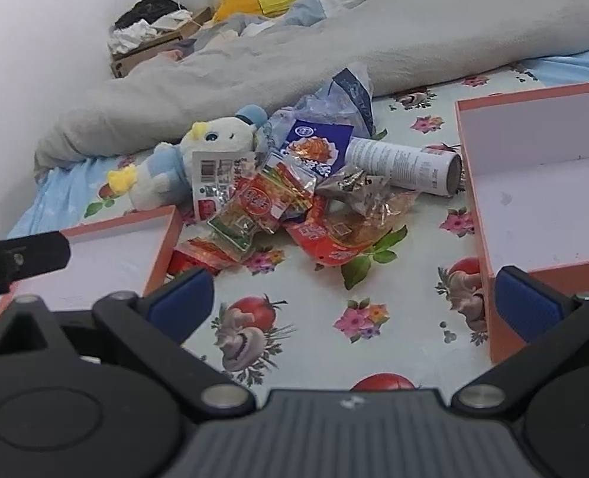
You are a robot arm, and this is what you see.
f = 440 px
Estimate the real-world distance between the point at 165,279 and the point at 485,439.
582mm.
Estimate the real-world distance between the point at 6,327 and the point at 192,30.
2127mm.
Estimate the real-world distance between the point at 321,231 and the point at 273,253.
77mm.
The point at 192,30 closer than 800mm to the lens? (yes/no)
No.
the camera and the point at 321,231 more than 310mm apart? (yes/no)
Yes.
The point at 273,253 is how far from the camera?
574mm.
